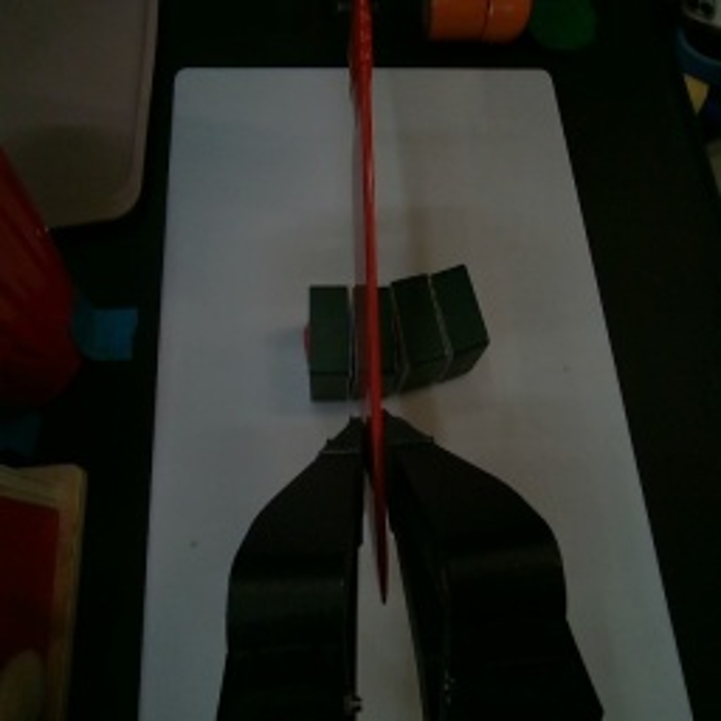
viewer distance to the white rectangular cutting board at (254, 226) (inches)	9.6
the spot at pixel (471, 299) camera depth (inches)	7.9
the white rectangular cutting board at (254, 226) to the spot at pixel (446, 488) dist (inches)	7.5
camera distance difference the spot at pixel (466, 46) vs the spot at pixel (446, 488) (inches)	7.9
